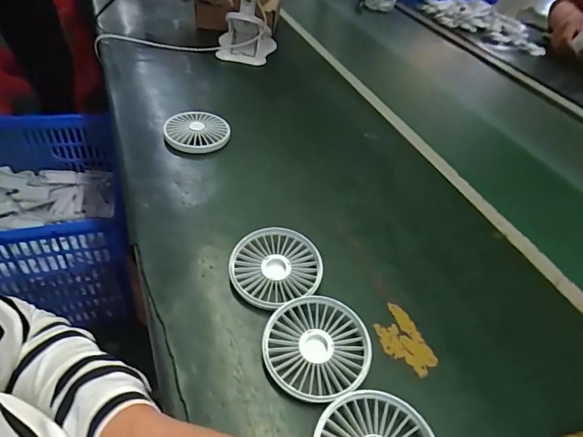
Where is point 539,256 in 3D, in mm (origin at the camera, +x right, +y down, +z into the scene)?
(292, 45, 460)

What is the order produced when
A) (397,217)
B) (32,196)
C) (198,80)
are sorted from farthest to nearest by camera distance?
(32,196)
(198,80)
(397,217)

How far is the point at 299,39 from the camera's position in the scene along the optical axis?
2.440 feet

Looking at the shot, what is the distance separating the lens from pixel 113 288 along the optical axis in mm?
978

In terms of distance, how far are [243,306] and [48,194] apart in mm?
943

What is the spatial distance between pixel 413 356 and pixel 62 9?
1465 mm

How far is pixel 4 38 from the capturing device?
112.8 cm

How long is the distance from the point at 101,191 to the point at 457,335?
40.87 inches

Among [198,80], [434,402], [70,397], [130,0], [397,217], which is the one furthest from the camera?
[130,0]

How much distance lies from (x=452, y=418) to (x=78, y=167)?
1.140 meters

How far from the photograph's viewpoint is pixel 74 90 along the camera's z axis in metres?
1.327

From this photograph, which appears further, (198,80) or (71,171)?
(71,171)

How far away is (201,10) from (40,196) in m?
0.681

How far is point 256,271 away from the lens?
14.92 inches

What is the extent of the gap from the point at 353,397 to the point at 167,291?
18.8cm

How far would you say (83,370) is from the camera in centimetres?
26.1

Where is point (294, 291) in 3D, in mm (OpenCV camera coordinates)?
(3, 71, 379)

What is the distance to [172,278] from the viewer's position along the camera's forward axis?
375 mm

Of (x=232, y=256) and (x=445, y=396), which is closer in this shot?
(x=445, y=396)

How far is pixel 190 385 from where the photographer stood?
30.4 centimetres

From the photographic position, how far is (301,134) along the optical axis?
0.602 m

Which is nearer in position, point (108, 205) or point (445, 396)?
point (445, 396)

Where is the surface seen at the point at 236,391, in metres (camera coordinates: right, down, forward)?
(-0.043, 0.135, 0.303)
